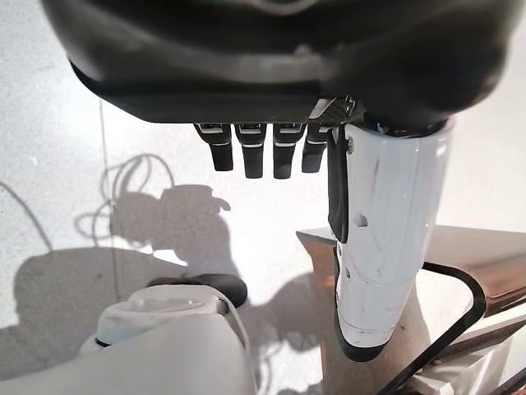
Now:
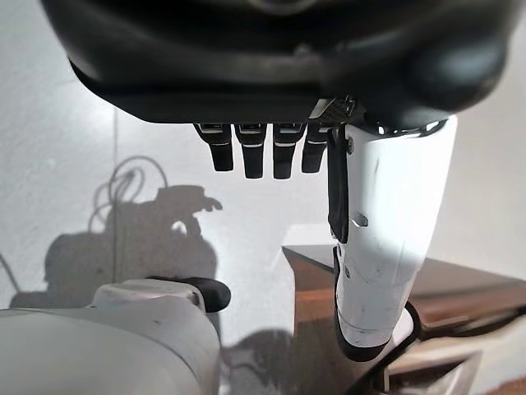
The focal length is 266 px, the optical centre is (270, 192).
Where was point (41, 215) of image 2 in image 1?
[27, 219]
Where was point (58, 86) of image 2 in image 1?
[34, 75]
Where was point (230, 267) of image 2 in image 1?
[244, 260]
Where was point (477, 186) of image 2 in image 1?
[492, 153]
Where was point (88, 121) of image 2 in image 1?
[70, 111]
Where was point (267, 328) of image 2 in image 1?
[289, 319]
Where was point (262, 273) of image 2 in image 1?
[278, 263]
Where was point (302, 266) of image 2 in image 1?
[320, 251]
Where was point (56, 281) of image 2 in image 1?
[51, 291]
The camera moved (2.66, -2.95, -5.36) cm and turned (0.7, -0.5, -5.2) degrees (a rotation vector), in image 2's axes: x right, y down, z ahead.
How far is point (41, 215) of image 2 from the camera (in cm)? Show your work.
Same point in image 1: (27, 219)
Lens distortion: small
Corrected for the turn = (27, 219) rotated by (-0.7, 0.5, 5.2) degrees = (29, 200)
Shift in y = 200 − 215 = -15 px
Pixels from centre = 200 − 192 = 8 px
Depth = (focal length × move down − pixels from centre × move ahead) / shift = (266 × (-2.95) − 8 × (-5.36)) / (-15) = (-784.7 − (-42.88)) / (-15) = -741.82 / (-15) = 49.5 cm
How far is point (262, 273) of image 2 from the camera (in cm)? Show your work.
Same point in image 1: (278, 263)
Lens distortion: small
Corrected for the turn = (278, 263) rotated by (-0.7, 0.5, 5.2) degrees = (274, 267)
Shift in x = 274 − 262 = 12 px
Pixels from centre = 274 − 270 = 4 px
Depth = (focal length × move right − pixels from centre × move ahead) / shift = (266 × 2.66 − 4 × (-5.36)) / 12 = (707.56 − (-21.44)) / 12 = 729 / 12 = 60.8 cm
